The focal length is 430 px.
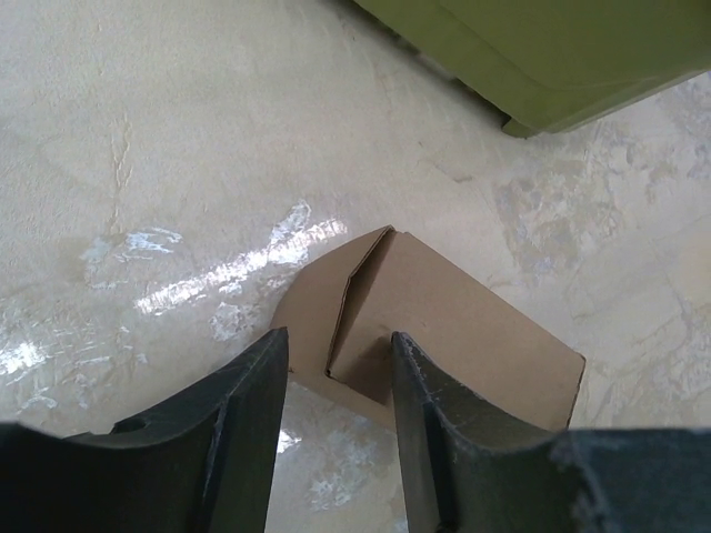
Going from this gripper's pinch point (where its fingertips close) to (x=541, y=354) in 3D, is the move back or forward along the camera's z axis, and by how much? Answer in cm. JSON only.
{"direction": "forward", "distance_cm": 3.1}

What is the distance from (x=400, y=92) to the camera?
29.8 cm

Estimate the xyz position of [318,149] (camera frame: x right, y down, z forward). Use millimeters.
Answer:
(-27, -74, 265)

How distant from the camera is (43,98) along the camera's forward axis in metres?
0.205

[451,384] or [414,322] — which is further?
[414,322]

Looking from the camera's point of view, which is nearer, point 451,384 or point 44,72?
point 451,384

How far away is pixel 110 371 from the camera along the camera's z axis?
0.657 feet

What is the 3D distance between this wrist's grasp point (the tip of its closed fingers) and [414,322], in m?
0.029

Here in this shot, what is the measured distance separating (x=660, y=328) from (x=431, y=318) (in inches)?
13.03

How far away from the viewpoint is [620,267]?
0.372 meters

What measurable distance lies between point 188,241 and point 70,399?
0.089m

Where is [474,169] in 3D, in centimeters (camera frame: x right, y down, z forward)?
(8.2, -7.4, 31.6)

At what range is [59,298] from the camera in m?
0.196

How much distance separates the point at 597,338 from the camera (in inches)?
13.60

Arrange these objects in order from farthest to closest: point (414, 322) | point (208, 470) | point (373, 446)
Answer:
1. point (373, 446)
2. point (414, 322)
3. point (208, 470)

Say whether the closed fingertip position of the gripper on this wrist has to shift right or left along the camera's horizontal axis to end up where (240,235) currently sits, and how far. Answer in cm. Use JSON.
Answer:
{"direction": "left", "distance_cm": 5.8}

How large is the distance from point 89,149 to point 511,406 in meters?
0.227

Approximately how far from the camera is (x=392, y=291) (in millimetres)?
156

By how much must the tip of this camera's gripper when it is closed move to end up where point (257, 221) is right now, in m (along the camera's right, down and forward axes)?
(-0.051, -0.051, 0.093)

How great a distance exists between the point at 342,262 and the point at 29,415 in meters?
0.151

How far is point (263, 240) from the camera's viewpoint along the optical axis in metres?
0.241

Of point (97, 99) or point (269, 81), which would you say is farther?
point (269, 81)

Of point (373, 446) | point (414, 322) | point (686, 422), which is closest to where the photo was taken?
point (414, 322)

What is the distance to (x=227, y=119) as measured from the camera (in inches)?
9.56

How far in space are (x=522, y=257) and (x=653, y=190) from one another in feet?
0.634

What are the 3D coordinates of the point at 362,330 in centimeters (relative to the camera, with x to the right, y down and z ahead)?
(0.0, 2.1, 14.8)
